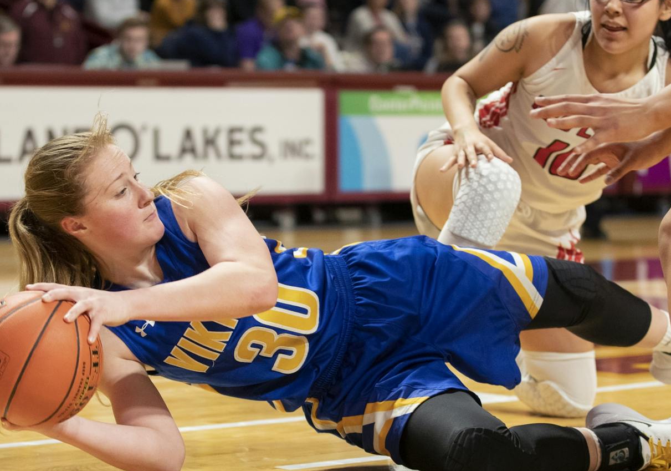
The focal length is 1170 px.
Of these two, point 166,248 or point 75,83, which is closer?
point 166,248

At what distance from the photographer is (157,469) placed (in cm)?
267

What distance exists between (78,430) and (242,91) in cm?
721

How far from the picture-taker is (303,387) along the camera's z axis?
2.85 metres

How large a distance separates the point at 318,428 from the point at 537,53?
1.50 meters

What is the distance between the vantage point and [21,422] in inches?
98.0

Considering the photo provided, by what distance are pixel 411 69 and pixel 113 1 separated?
2.87 m

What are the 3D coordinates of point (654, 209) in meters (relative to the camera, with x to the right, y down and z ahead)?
(3.36, -0.27, 12.31)

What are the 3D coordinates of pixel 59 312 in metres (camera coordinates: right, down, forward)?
(-0.58, 0.16, 2.45)

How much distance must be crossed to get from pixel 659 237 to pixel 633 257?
5872 mm

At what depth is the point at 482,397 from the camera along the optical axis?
13.1 feet

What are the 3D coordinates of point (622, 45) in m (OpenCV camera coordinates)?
(0.89, -0.59, 3.63)

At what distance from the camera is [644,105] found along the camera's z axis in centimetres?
244

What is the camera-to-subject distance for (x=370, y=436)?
2.83 meters

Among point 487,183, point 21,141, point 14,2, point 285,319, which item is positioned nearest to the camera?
point 285,319

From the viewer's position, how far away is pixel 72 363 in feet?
8.06

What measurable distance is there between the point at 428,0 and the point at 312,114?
344 cm

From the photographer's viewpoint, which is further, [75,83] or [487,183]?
[75,83]

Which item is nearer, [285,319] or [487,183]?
[285,319]

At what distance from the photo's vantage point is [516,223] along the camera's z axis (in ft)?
13.2

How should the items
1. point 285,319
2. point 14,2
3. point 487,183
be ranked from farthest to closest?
point 14,2 → point 487,183 → point 285,319

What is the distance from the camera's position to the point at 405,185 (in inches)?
400

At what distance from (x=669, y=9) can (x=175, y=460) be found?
6.85 feet
